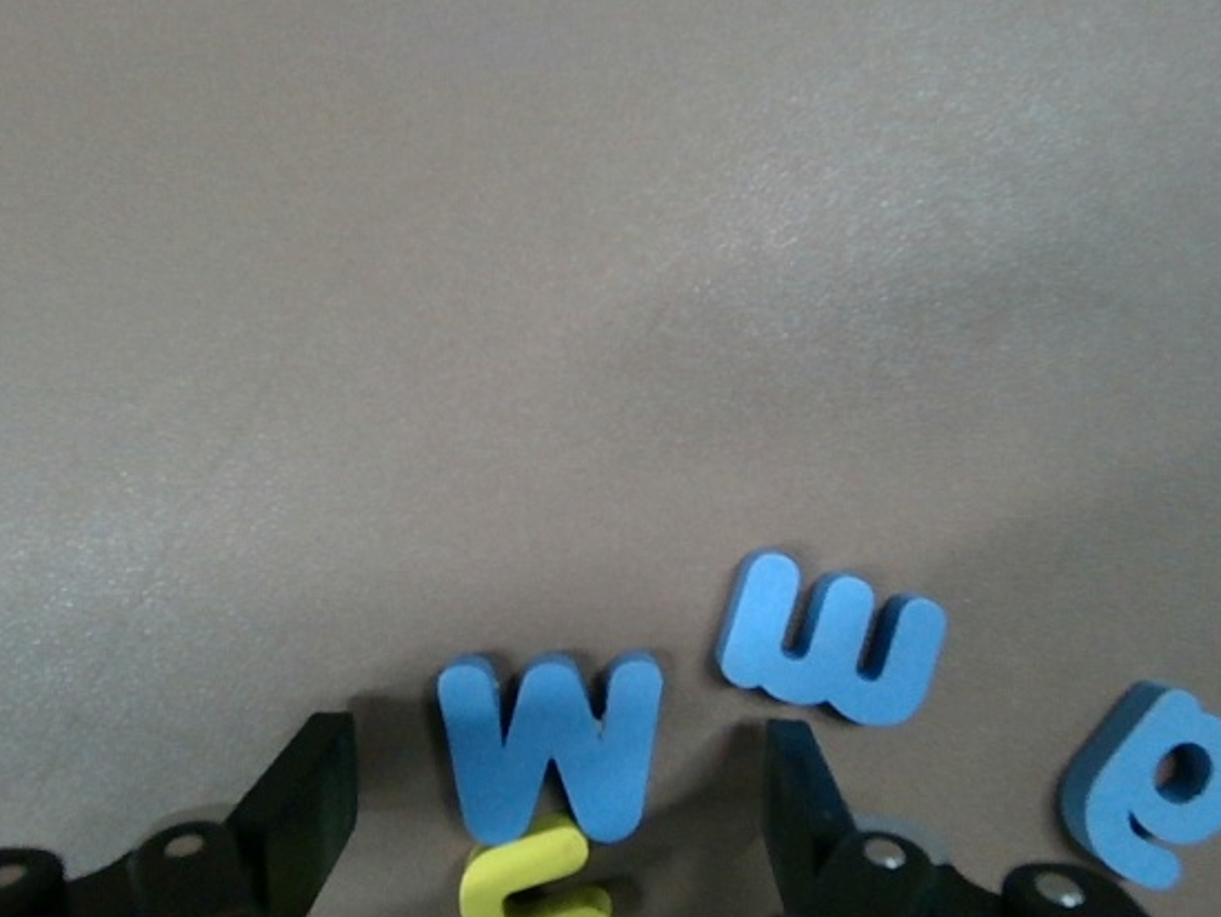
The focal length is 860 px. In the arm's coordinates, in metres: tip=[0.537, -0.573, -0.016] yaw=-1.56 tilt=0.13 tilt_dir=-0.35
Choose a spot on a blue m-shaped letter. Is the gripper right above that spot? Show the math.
Blue m-shaped letter: at (833, 642)
Spot straight below the gripper: (559, 774)
Offset right in the picture: about 0.049 m
Offset up in the picture: about 0.026 m
Picture right, in the arm's axes = (cos(yaw), sin(yaw)) = (cos(-1.56), sin(-1.56)) = (0.011, -1.000)
Picture up, in the arm's axes = (-sin(yaw), cos(yaw)) = (1.000, 0.011)
Move = offset right * picture right + offset up * picture up = 0.049 * (0.011, -1.000) + 0.026 * (1.000, 0.011) = (0.027, -0.049) m
New position = tip + move = (0.537, -0.573) + (0.027, -0.049) = (0.564, -0.622) m
Distance to move = sqrt(0.027^2 + (-0.049)^2) = 0.056 m
Lined up (within 0.02 m)? 0.056 >= 0.02, so no
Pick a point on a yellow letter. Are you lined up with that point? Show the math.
Yellow letter: at (487, 900)
Spot straight below the gripper: (559, 774)
Offset right in the picture: about -0.012 m
Offset up in the picture: about -0.017 m
Picture right, in the arm's axes = (cos(yaw), sin(yaw)) = (cos(-1.56), sin(-1.56)) = (0.011, -1.000)
Picture up, in the arm's axes = (-sin(yaw), cos(yaw)) = (1.000, 0.011)
Move = offset right * picture right + offset up * picture up = -0.012 * (0.011, -1.000) + (-0.017) * (1.000, 0.011) = (-0.017, 0.012) m
New position = tip + move = (0.537, -0.573) + (-0.017, 0.012) = (0.520, -0.561) m
Distance to move = sqrt((-0.017)^2 + 0.012^2) = 0.021 m
Lined up (within 0.02 m)? 0.021 >= 0.02, so no
